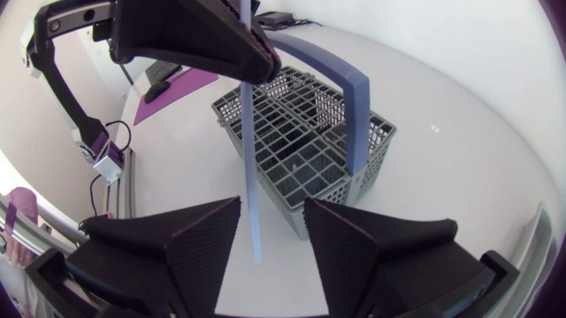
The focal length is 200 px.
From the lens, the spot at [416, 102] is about 375 millimetres away.
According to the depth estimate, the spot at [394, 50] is 551 millimetres from the camera.
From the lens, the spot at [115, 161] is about 364 millimetres away.
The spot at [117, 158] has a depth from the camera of 378 millimetres.
